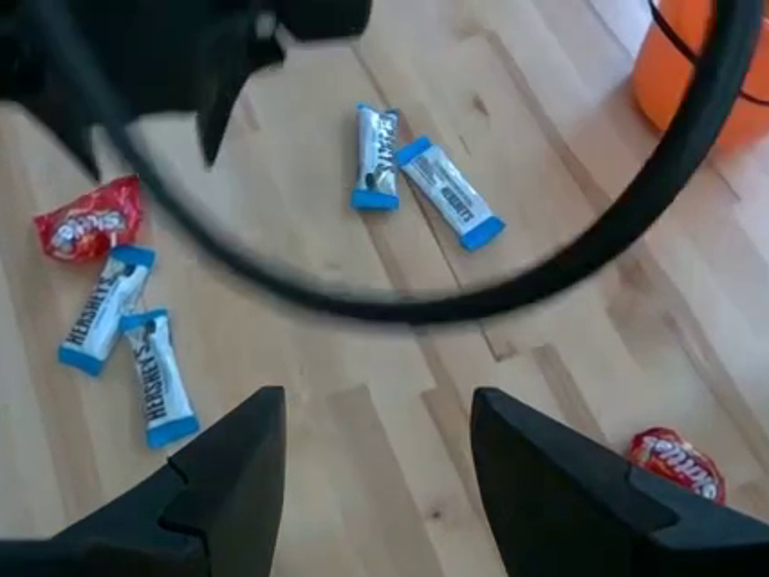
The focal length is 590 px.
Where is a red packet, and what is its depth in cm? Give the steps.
Location: (94, 224)
Opposite edges: (43, 250), (141, 203)
Size in pixels = sqrt((141 - 43)^2 + (250 - 203)^2) = 109 px
True size: about 7.3 cm
Depth = focal length * true size / size in pixels = 590 * 7.3 / 109 = 39.5 cm
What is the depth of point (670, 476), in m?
0.349
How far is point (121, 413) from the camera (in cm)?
38.0
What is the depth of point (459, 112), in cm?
46.8
